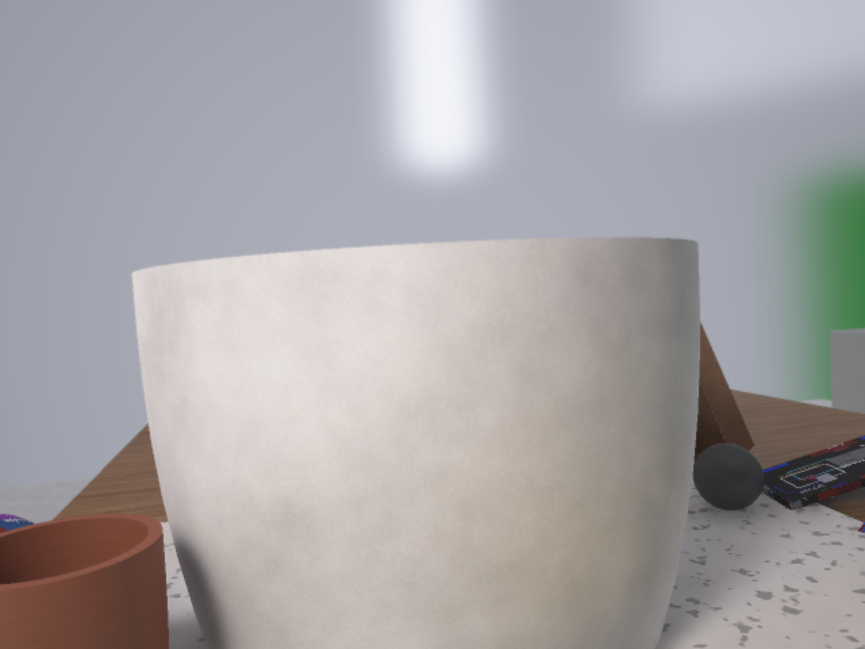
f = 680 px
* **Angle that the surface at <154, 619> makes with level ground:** 89°
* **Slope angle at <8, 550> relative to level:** 90°
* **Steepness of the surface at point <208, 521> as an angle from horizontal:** 84°
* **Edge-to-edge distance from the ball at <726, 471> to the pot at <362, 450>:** 8 cm
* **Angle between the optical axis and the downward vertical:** 87°
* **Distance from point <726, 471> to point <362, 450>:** 30 cm
